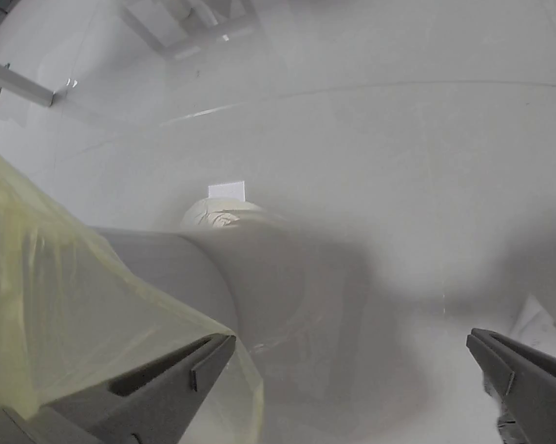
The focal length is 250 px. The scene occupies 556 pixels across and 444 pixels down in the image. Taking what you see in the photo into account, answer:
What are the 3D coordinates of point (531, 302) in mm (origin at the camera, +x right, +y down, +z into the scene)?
(256, 91, 170)

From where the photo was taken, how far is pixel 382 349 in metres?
0.219

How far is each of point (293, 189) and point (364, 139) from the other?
0.280ft

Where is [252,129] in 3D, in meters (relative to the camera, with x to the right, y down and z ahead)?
(-0.029, -0.097, 0.262)

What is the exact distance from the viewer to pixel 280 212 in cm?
25.1

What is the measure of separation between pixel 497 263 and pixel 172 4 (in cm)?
50.6

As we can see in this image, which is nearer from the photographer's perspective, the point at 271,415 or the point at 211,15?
the point at 271,415

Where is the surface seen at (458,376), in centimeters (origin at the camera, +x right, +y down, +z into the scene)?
(17.6, 16.8, 19.4)

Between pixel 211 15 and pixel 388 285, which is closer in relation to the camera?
pixel 388 285

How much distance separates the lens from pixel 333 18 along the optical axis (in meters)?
0.240

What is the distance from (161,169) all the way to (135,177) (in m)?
0.043

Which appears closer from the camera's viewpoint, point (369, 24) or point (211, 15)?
point (369, 24)

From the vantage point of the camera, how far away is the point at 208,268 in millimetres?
264

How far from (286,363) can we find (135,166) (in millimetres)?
288

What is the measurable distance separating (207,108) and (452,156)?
271 millimetres

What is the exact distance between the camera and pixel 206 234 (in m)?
0.275

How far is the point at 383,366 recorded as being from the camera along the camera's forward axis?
0.716 ft

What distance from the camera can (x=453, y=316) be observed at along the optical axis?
7.82 inches

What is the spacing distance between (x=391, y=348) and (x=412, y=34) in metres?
0.343

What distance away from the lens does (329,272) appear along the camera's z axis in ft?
0.773

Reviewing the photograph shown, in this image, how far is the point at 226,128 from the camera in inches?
10.69
